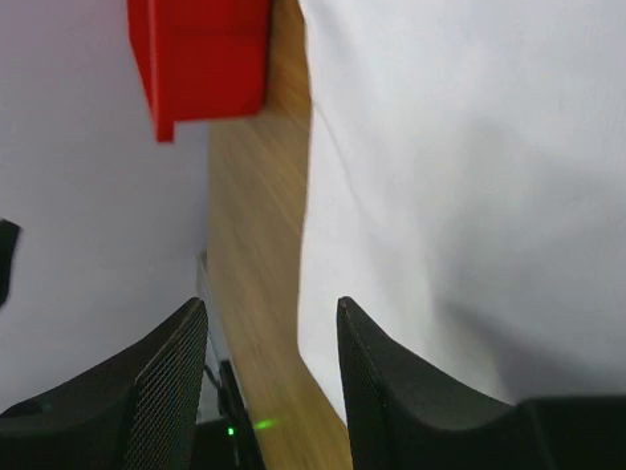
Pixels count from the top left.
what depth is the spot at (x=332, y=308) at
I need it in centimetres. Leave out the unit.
25.3
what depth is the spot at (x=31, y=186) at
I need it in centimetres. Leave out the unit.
61.3
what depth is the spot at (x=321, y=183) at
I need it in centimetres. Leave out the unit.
24.7
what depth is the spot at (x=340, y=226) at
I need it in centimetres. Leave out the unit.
23.2
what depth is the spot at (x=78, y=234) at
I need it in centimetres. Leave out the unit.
67.0
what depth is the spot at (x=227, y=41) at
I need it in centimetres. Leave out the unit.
28.9
